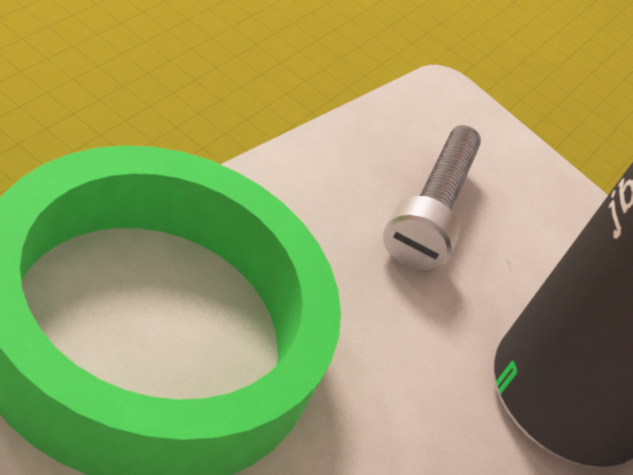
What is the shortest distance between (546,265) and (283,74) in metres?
0.118

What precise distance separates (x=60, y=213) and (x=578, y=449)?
0.531 ft

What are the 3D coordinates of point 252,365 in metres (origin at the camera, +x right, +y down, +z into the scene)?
(-0.018, 0.036, 0.311)

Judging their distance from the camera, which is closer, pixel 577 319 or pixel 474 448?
pixel 577 319

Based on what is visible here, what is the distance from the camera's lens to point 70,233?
1.043ft

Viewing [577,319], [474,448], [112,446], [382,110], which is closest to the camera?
[112,446]

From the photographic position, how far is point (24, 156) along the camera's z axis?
336 millimetres

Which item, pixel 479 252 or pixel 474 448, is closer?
pixel 474 448

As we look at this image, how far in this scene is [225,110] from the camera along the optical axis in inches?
14.96

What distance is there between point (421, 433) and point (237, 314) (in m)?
0.063

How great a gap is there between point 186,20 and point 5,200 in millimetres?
140

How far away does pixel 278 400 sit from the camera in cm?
27.6

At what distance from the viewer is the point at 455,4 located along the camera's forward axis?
47.3cm

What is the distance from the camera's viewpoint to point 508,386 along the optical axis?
0.323 m

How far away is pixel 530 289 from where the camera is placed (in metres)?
0.369

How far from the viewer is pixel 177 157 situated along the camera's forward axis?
322mm

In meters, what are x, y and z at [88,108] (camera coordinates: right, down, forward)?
(-0.075, -0.042, 0.359)
